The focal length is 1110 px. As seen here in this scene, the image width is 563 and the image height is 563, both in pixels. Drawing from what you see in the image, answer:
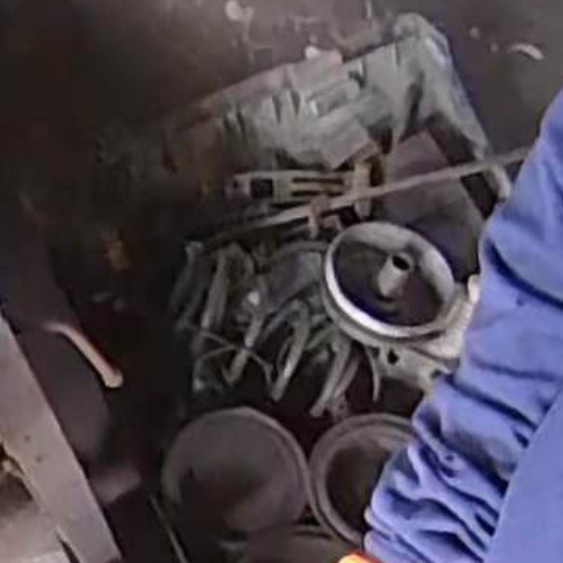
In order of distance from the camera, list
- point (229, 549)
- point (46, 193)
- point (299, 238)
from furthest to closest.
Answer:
point (46, 193) → point (299, 238) → point (229, 549)

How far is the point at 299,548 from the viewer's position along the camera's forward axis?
1.39 m

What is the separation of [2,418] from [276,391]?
0.62 metres

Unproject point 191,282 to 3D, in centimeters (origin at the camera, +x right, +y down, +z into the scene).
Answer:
(-12.6, 0.2, 155.3)

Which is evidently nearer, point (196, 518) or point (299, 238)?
point (196, 518)

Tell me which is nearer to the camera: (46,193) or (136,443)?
(136,443)

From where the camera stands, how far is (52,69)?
1.91m

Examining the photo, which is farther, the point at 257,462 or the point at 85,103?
the point at 85,103

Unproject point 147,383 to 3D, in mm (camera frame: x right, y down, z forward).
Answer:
(-192, 147, 1585)

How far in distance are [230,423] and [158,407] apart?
0.425 ft

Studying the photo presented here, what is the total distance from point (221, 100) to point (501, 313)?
1.29m

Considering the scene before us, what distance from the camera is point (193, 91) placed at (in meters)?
2.02

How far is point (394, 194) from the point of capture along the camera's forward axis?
1.66 meters

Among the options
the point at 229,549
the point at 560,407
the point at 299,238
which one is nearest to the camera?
the point at 560,407

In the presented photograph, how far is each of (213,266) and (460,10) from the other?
81.7 cm

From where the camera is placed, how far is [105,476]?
1.57 meters

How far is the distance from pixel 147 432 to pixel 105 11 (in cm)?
78.7

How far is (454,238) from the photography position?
1.67 metres

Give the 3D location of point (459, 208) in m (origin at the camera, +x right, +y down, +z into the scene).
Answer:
(0.268, -0.108, 1.699)

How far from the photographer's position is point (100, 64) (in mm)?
1930

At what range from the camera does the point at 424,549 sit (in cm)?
46.7

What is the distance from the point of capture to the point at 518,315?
49.2 cm

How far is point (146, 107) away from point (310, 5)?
1.213 ft
